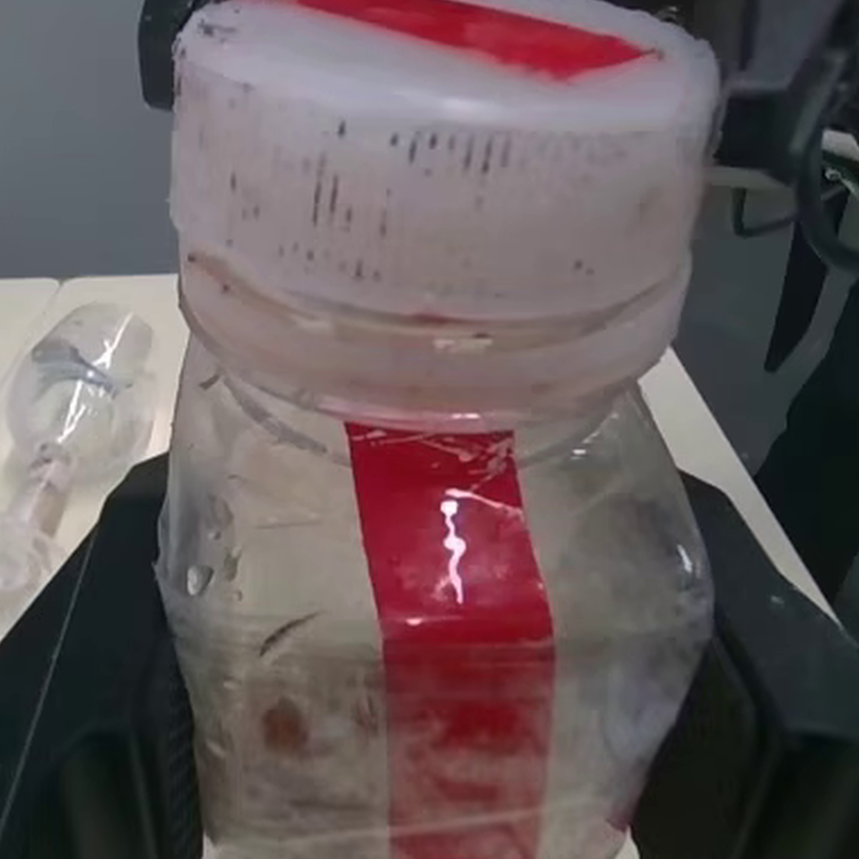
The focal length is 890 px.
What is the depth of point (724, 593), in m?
0.066
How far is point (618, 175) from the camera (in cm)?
5.4
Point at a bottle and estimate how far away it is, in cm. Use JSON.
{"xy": [437, 586], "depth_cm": 5.8}
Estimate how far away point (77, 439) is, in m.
0.392
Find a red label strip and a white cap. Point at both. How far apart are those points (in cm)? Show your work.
Red label strip: pixel (466, 631), depth ≈ 5.7 cm
White cap: pixel (428, 186), depth ≈ 5.4 cm
Gap in the image plane ≈ 2.8 cm
Depth gap = 5.7 - 5.4 = 0.3 cm
Distance = sqrt(gap in the image plane^2 + depth gap^2) = sqrt(2.8^2 + 0.3^2) = 2.8 cm
